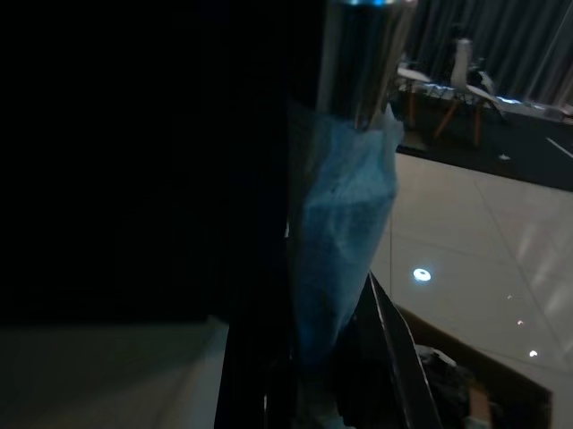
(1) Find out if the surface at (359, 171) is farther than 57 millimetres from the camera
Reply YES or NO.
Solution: YES
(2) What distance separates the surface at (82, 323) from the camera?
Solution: 894 millimetres
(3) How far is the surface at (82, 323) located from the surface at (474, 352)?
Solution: 958 millimetres
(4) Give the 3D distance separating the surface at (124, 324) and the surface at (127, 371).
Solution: 130 millimetres
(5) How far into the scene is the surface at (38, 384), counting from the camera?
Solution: 781 millimetres
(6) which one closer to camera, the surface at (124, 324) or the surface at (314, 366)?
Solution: the surface at (314, 366)
